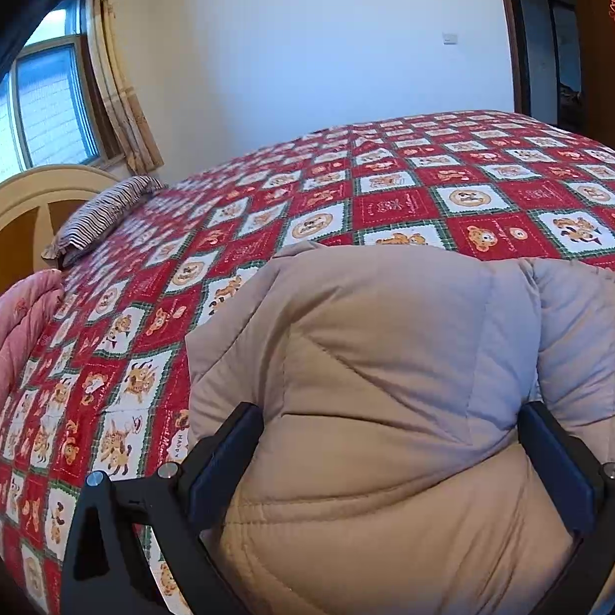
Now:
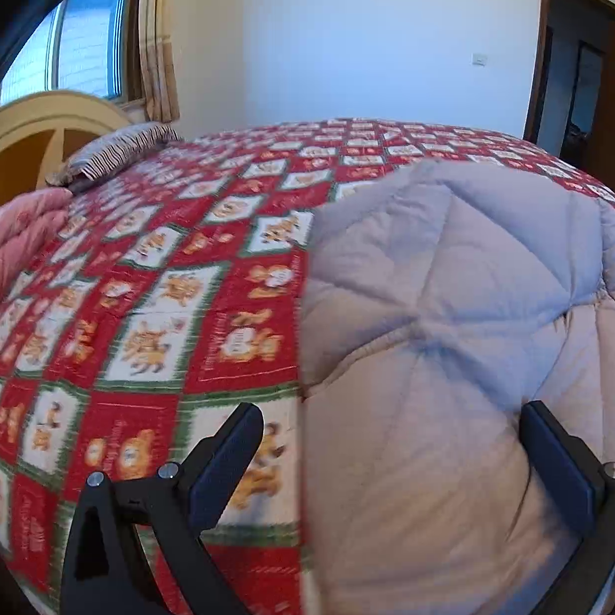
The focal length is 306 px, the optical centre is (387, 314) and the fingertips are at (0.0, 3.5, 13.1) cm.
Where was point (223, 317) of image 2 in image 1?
[170, 416]
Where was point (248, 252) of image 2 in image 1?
[196, 329]
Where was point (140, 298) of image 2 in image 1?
[111, 393]
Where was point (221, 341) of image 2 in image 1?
[168, 443]
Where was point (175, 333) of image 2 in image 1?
[135, 434]
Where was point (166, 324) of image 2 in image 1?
[128, 423]
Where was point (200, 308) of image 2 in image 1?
[152, 405]
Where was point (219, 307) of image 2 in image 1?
[166, 403]
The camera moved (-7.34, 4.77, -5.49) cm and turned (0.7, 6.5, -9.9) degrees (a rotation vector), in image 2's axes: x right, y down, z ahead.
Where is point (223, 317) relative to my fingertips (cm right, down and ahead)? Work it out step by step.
Same point in image 1: (170, 416)
Lens distortion: too large to triangulate
Depth by eye: about 22.0 cm
Right of the camera: about -13.2 cm
Down from the camera: about 0.3 cm
From the fingertips = (right, down, depth) - fingertips = (-13.2, 0.3, 22.0) - (0.0, 3.5, 13.1) = (-13.2, -3.2, 8.9) cm
Between the fingers? no
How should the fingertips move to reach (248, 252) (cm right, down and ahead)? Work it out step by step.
Same point in image 1: (196, 329)
Lens distortion: too large to triangulate
Depth by eye: about 29.1 cm
Right of the camera: about -14.5 cm
Down from the camera: about -6.4 cm
From the fingertips = (right, down, depth) - fingertips = (-14.5, -6.4, 29.1) - (0.0, 3.5, 13.1) = (-14.5, -9.9, 16.0) cm
Between the fingers? no
